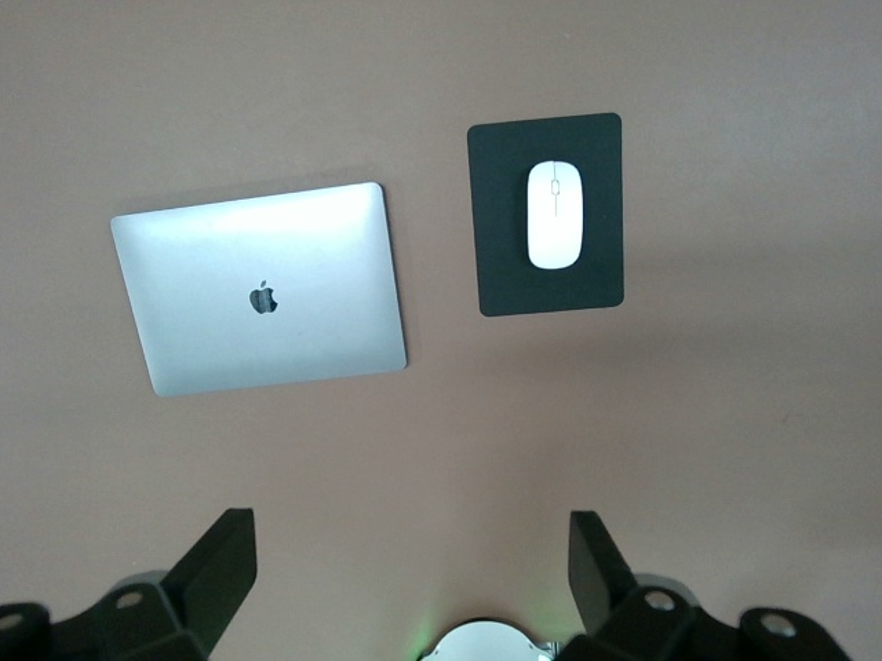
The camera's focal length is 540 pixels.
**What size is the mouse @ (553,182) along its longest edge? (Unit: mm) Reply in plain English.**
In the real world, the longest dimension of the mouse @ (553,182) is about 112 millimeters.

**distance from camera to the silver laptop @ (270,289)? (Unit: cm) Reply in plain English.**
Looking through the camera, the silver laptop @ (270,289) is about 60.0 centimeters away.

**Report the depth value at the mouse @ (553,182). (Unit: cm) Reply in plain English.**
The camera is separated from the mouse @ (553,182) by 55.6 centimeters.

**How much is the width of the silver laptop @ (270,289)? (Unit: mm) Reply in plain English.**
In reality, the silver laptop @ (270,289) is 209 millimeters wide.

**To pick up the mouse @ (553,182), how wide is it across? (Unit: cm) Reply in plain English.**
A grasp on the mouse @ (553,182) requires a jaw opening of about 5.9 centimeters.

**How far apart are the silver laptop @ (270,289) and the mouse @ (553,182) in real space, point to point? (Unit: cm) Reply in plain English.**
The vector from the silver laptop @ (270,289) to the mouse @ (553,182) has a length of 33.0 centimeters.

